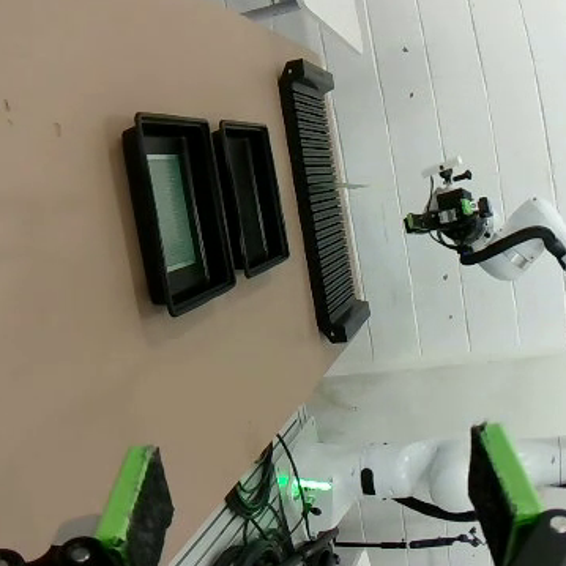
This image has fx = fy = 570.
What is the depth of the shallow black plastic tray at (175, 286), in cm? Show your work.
Real span ≈ 19.0 cm
Edge pixels: (162, 116), (196, 307)
Span in the image = sqrt((196 - 162)^2 + (307 - 116)^2) = 194 px
Depth = focal length * real span / span in the image = 570 * 19.0 / 194 = 55.8 cm
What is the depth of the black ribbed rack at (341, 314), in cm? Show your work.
Real span ≈ 47.4 cm
Edge pixels: (302, 60), (346, 341)
Span in the image = sqrt((346 - 302)^2 + (341 - 60)^2) = 284 px
Depth = focal length * real span / span in the image = 570 * 47.4 / 284 = 95.1 cm
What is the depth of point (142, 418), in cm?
48.6
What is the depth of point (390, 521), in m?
2.237
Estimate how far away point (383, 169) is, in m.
2.105
